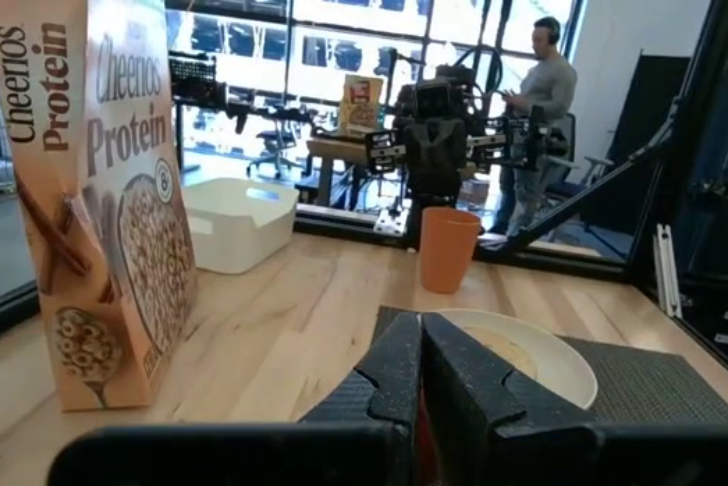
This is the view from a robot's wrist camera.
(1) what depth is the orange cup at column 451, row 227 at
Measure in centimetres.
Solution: 56.6 centimetres.
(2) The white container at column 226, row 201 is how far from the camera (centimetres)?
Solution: 70.1 centimetres.
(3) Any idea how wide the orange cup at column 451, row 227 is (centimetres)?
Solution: 6.9 centimetres.
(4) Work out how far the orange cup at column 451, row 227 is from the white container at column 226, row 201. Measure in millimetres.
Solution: 359 millimetres.
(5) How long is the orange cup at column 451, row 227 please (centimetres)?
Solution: 11.6 centimetres.
